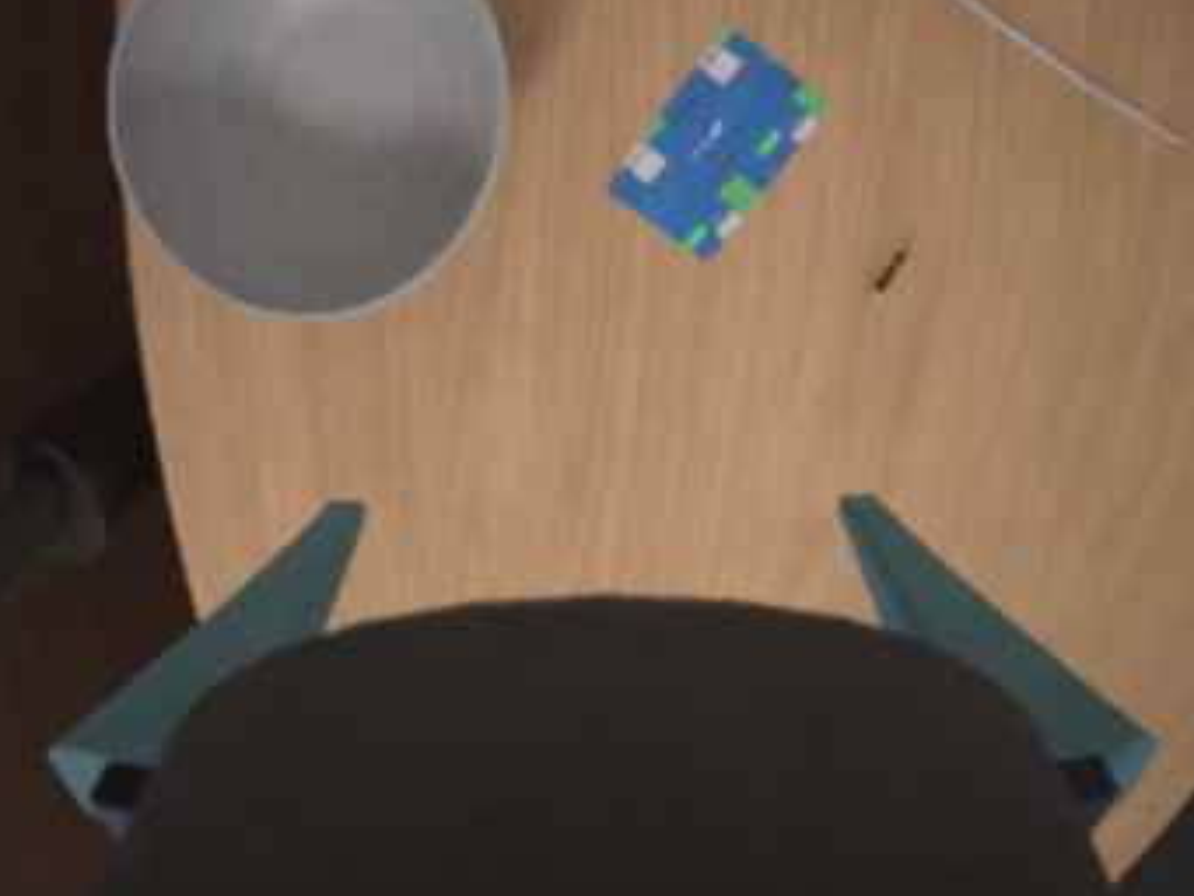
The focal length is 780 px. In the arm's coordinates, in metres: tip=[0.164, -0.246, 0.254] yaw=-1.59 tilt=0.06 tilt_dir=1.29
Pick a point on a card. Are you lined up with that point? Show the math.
Card: at (719, 145)
Going straight down, the gripper lands at: (629, 208)
Gap right in the picture: about 0.037 m
Gap up in the picture: about 0.028 m
Picture right, in the arm's axes = (cos(yaw), sin(yaw)) = (cos(-1.59), sin(-1.59)) = (-0.019, -1.000)
Picture up, in the arm's axes = (-sin(yaw), cos(yaw)) = (1.000, -0.019)
Move = gap right * picture right + gap up * picture up = 0.037 * (-0.019, -1.000) + 0.028 * (1.000, -0.019) = (0.027, -0.038) m
Goal = tip + move = (0.164, -0.246) + (0.027, -0.038) = (0.191, -0.284) m
Length of the move = sqrt(0.027^2 + (-0.038)^2) = 0.047 m
Lined up (within 0.02 m)? 0.047 >= 0.02, so no
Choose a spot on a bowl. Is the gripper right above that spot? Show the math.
Bowl: at (309, 103)
Going straight down, the gripper lands at: (629, 208)
Gap right in the picture: about -0.135 m
Gap up in the picture: about 0.051 m
Picture right, in the arm's axes = (cos(yaw), sin(yaw)) = (cos(-1.59), sin(-1.59)) = (-0.019, -1.000)
Picture up, in the arm's axes = (-sin(yaw), cos(yaw)) = (1.000, -0.019)
Move = gap right * picture right + gap up * picture up = -0.135 * (-0.019, -1.000) + 0.051 * (1.000, -0.019) = (0.054, 0.134) m
Goal = tip + move = (0.164, -0.246) + (0.054, 0.134) = (0.218, -0.112) m
Length of the move = sqrt(0.054^2 + 0.134^2) = 0.144 m
Lined up (within 0.02 m)? 0.144 >= 0.02, so no
